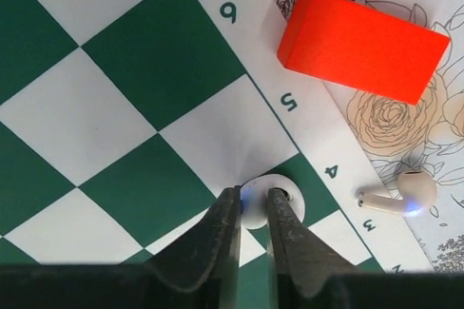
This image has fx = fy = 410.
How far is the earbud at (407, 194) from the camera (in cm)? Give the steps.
Physical size ≈ 2.6 cm
Edges: (377, 210), (435, 181)
Size in pixels = √((435 − 377)² + (210 − 181)²) = 65 px
Depth = focal length × physical size / size in pixels = 410 × 2.6 / 65 = 16.4 cm
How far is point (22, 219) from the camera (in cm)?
15.1
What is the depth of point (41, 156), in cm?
13.9
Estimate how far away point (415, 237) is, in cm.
19.3
